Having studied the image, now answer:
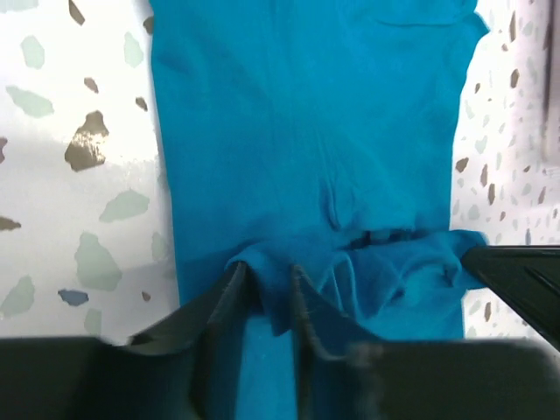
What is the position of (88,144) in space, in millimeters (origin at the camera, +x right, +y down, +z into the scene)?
(-80, -28, 137)

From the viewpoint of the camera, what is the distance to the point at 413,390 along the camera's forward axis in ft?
0.10

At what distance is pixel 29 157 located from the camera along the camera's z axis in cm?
12.7

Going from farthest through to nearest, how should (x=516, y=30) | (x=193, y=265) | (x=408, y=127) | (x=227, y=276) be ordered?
(x=516, y=30), (x=408, y=127), (x=193, y=265), (x=227, y=276)

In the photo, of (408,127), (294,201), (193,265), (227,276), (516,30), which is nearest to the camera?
(227,276)

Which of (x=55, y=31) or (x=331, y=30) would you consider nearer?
(x=55, y=31)

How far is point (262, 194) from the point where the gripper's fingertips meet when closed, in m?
0.04

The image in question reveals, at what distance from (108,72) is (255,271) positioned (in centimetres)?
10.4

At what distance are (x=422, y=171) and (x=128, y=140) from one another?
19.4 cm

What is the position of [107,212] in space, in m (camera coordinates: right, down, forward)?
(-0.076, 0.000, 0.144)

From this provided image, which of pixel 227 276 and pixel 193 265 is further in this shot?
pixel 193 265

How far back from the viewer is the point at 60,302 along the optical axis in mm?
138

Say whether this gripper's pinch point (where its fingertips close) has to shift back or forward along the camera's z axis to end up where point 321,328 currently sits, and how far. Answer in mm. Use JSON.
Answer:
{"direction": "back", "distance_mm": 69}

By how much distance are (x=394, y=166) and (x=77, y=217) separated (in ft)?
0.61

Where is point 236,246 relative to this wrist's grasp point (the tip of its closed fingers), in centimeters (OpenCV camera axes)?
(-1.6, -0.8, 2.3)

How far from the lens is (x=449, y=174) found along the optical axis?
26.4 centimetres

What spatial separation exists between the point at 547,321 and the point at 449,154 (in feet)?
0.42

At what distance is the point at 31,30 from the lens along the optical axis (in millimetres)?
124

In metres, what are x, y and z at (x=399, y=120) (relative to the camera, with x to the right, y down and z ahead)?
(0.076, -0.062, 0.227)

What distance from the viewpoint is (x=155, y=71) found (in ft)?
0.48

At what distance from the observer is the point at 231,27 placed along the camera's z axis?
0.16 metres

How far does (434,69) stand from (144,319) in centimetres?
24.3

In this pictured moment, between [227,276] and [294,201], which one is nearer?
[227,276]

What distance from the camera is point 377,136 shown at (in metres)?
0.22

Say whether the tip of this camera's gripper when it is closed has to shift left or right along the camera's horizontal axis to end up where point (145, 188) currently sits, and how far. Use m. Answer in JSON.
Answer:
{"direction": "left", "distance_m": 0.054}

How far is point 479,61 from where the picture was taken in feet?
0.94

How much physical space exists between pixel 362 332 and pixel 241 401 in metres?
0.14
